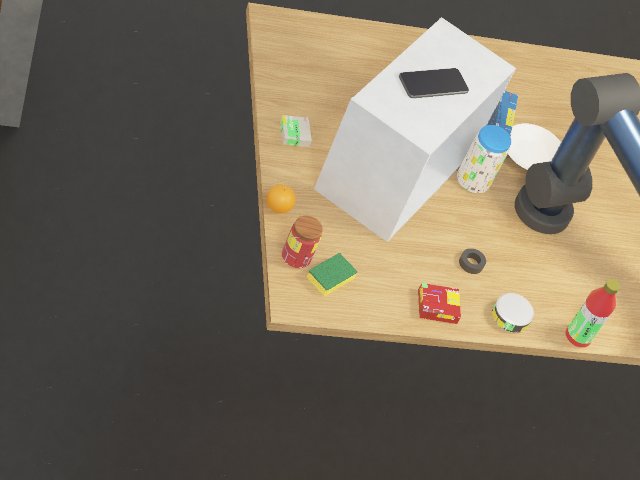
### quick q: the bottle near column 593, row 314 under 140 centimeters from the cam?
no

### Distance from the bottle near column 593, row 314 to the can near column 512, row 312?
approx. 17 centimeters

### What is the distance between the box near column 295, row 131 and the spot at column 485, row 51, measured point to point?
approx. 46 centimeters

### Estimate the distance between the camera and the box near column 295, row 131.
approx. 359 centimeters

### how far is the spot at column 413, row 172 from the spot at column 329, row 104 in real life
approx. 45 centimeters

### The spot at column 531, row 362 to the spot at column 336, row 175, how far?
approx. 139 centimeters

